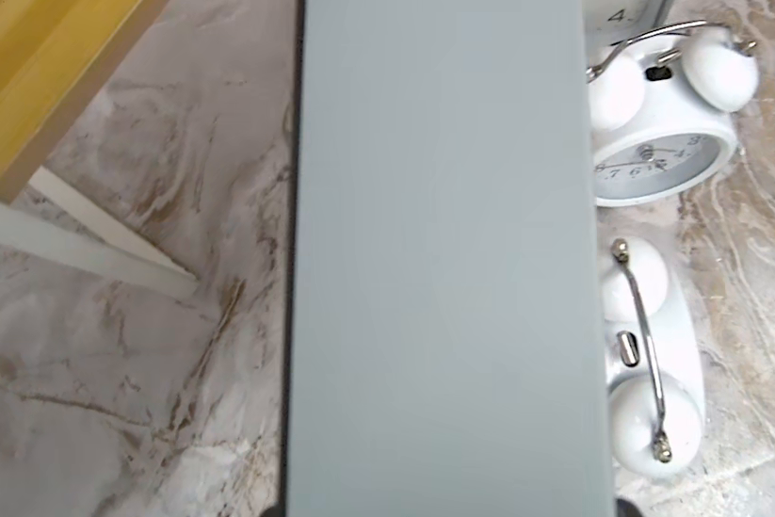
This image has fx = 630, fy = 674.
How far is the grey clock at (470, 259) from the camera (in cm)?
7.9
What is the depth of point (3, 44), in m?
0.202
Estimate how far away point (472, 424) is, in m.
0.075
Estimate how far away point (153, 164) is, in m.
0.361
